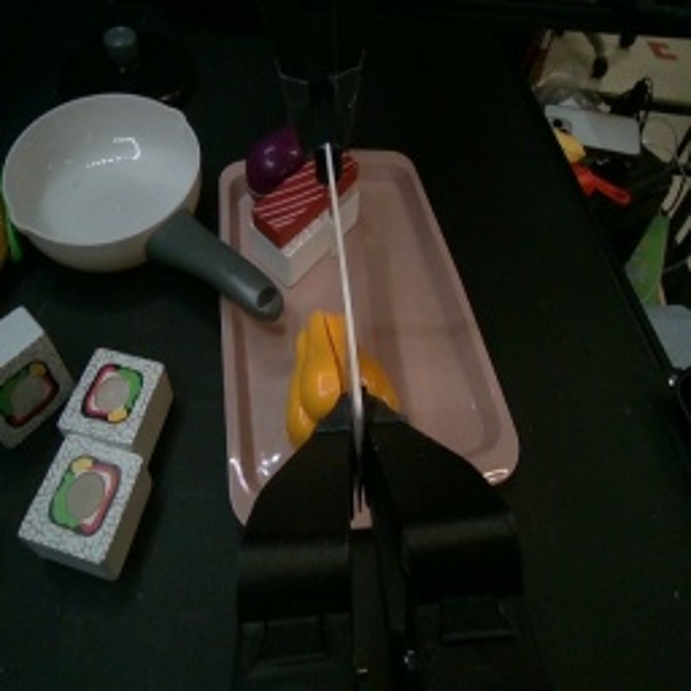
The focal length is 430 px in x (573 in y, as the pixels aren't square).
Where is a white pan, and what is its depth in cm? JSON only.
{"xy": [109, 182], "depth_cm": 30.9}
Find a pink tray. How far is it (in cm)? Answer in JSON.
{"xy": [411, 309], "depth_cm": 28.2}
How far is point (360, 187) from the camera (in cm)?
33.9
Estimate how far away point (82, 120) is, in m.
0.308
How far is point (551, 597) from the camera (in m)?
0.204
